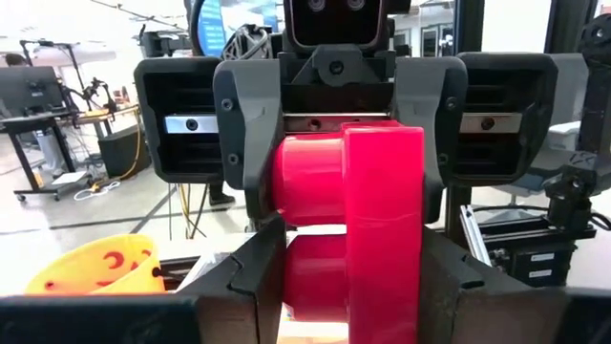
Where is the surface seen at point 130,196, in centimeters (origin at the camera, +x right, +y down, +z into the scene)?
(-232.2, 28.0, 401.2)

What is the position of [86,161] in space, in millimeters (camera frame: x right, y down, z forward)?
(-3574, -208, 4935)

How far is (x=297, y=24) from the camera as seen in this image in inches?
6.21

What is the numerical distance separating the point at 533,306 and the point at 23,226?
4.763 meters

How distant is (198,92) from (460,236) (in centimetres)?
59.2

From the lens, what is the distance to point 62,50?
4.471 meters

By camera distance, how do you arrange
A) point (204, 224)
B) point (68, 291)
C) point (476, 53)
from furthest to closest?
point (204, 224), point (68, 291), point (476, 53)

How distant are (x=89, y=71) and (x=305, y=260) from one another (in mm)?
5902

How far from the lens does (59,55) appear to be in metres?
4.468

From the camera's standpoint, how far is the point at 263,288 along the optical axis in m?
0.072

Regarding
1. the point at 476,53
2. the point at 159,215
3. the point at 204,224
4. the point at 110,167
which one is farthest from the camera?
the point at 110,167

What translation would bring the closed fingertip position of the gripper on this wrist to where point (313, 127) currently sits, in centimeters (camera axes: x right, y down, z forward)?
(-0.7, -4.2, 3.8)

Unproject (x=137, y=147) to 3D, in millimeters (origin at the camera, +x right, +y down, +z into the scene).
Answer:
(-2631, -421, 4752)

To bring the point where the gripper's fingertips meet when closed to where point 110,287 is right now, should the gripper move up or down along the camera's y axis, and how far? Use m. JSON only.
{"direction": "down", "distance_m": 0.134}

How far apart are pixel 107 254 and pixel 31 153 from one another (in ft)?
17.929

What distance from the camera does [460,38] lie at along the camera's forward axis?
1.619 ft

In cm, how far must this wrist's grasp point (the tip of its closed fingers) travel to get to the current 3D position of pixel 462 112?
7.4

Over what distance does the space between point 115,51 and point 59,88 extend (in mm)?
959

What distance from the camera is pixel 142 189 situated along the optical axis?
4.195 metres

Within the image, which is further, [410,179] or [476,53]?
[476,53]

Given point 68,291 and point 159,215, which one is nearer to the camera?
point 68,291

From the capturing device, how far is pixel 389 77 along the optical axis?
153 millimetres

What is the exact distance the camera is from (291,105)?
0.152 meters

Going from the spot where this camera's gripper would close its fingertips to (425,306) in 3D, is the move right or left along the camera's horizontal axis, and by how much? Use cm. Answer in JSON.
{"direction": "right", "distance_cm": 2.0}

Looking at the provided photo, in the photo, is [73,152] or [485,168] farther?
[73,152]

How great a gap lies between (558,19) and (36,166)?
636.6 cm

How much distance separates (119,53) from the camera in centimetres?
480.8
